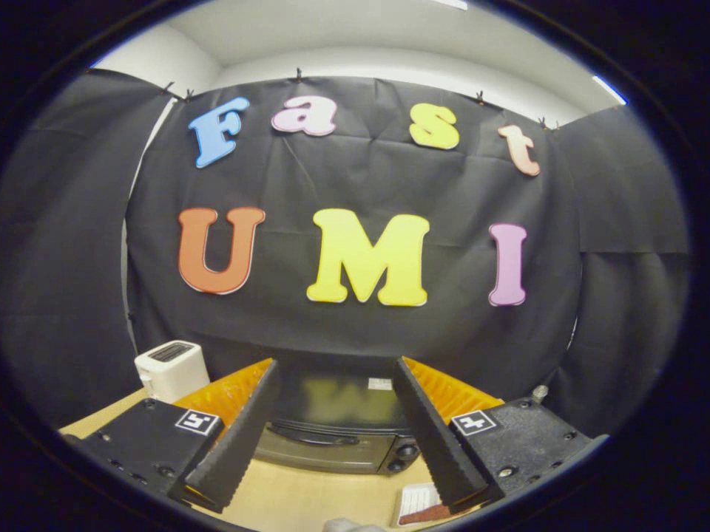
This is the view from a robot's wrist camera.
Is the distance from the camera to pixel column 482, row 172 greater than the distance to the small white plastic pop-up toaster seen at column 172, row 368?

Yes.

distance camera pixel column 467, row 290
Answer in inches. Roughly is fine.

The camera is 26 inches from pixel column 467, row 290.

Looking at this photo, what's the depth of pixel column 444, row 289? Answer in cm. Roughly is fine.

About 68 centimeters.

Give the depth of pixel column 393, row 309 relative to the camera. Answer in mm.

The depth is 672 millimeters.

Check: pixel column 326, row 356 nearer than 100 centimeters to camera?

Yes.

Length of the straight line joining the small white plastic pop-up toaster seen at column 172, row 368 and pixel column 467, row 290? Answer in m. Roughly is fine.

About 0.86 meters apart.

